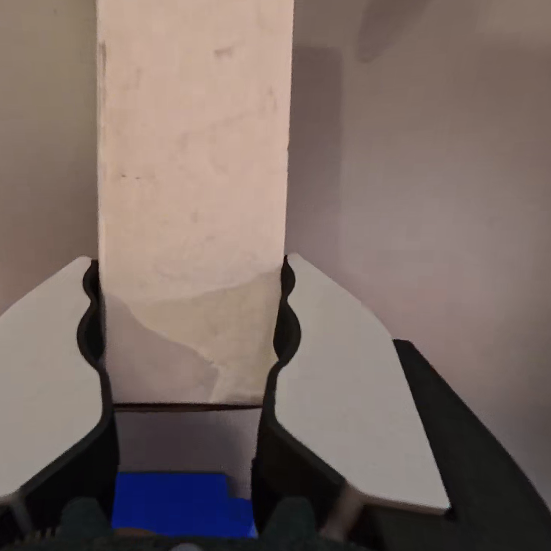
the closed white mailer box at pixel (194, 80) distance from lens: 10.9 cm
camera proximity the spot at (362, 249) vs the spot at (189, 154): the spot at (189, 154)
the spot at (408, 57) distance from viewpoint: 22.6 cm
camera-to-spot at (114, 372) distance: 10.8 cm
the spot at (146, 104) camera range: 10.5 cm
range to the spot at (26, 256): 22.5 cm
